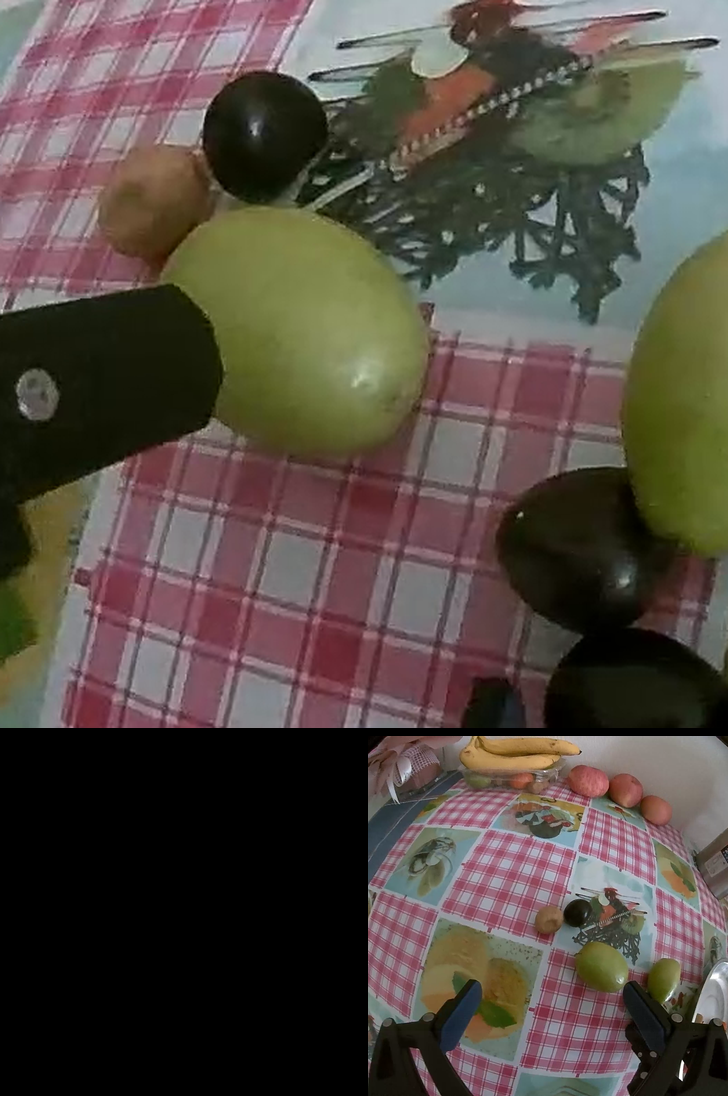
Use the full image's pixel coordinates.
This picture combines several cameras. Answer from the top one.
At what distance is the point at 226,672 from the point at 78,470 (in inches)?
3.02

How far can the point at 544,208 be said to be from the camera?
162mm

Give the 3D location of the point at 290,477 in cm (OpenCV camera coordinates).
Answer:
(-1.4, 2.1, 16.3)

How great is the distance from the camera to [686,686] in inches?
4.06

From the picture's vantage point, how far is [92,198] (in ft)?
0.731

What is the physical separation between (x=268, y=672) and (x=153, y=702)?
28 mm

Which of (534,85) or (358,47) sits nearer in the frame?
(534,85)

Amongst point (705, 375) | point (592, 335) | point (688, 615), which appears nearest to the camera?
point (705, 375)

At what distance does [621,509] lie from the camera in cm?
11.4

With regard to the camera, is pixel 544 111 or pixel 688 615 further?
pixel 544 111

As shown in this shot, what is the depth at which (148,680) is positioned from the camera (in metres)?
0.160

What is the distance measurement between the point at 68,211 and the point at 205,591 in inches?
4.68

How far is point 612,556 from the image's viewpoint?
112 millimetres

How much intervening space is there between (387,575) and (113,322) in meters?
0.072

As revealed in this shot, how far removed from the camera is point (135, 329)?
102 mm

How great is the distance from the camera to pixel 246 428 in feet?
0.463

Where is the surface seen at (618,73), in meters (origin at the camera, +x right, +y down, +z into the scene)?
(0.050, -0.063, 0.168)
